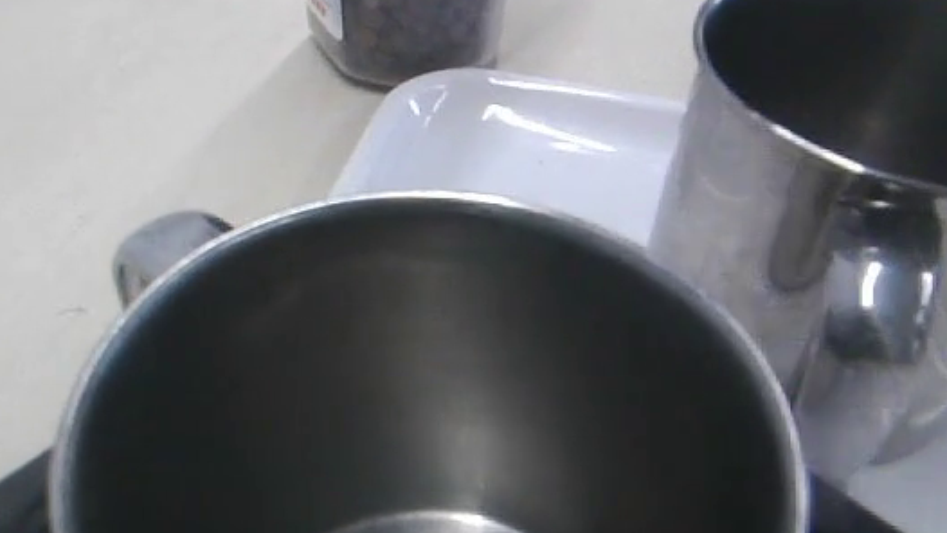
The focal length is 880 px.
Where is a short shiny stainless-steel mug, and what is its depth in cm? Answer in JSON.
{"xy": [429, 458], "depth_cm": 10.7}
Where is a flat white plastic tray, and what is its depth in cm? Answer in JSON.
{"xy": [535, 121], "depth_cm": 28.3}
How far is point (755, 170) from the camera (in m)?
0.158
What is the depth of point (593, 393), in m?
0.117
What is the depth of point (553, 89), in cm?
28.5
